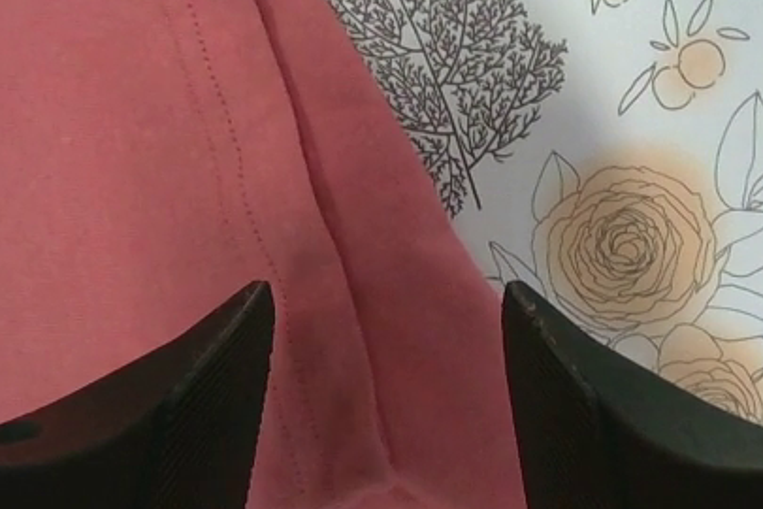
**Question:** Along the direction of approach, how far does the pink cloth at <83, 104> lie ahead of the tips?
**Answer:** about 1.7 inches

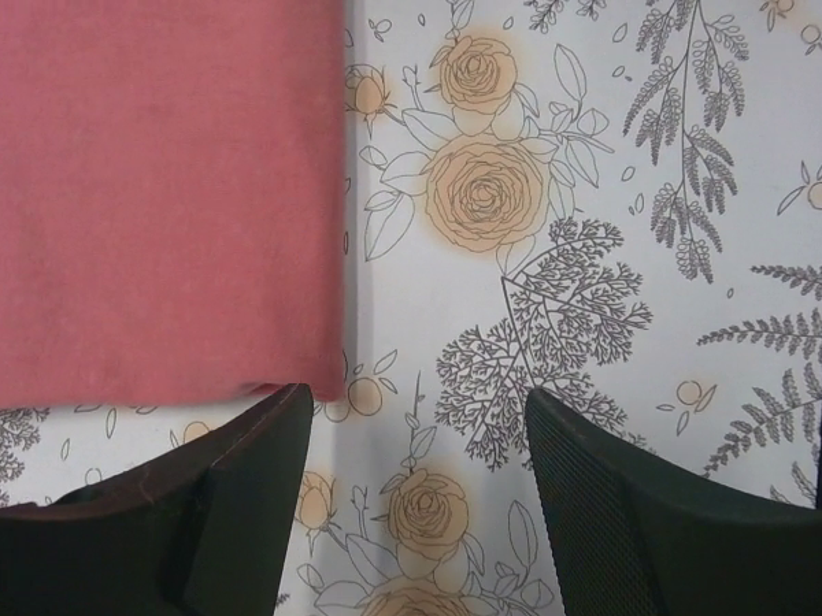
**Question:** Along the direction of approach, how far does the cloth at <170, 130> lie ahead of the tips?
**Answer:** about 3.3 inches

